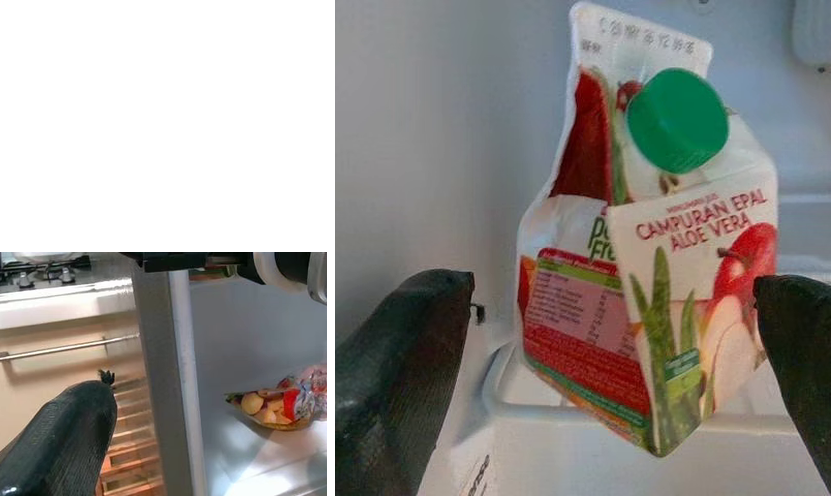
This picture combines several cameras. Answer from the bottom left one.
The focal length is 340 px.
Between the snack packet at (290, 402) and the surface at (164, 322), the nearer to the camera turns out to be the surface at (164, 322).
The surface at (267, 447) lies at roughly 14.3 in from the camera.
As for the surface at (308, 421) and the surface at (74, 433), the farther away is the surface at (308, 421).
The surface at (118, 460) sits 17.6 in from the camera.
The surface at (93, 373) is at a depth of 26.5 in.
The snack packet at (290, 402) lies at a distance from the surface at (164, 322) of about 8.0 in.
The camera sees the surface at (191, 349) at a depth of 9.1 in.
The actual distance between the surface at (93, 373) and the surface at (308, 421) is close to 17.0 in.
